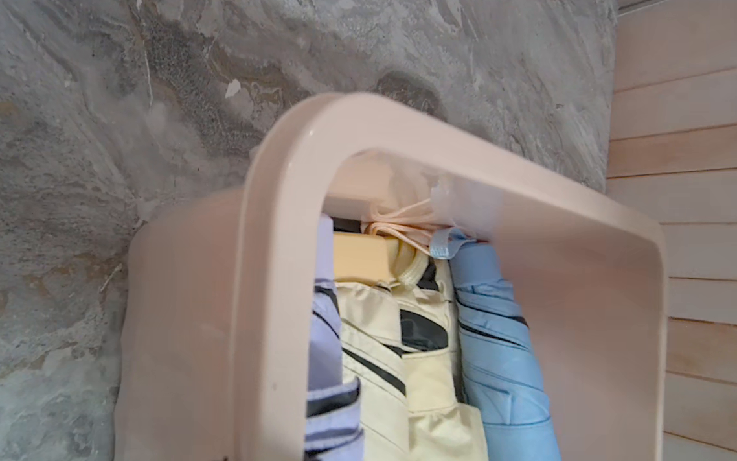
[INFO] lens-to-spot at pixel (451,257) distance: 273 millimetres.
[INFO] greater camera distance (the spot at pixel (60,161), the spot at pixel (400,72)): The spot at pixel (400,72).
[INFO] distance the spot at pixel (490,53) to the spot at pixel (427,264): 262 millimetres.
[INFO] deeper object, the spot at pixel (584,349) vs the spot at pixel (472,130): The spot at pixel (472,130).
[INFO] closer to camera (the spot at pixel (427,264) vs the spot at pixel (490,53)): The spot at pixel (427,264).
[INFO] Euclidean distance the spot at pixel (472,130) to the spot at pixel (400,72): 108 millimetres.
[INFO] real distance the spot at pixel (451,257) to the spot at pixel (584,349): 103 millimetres.
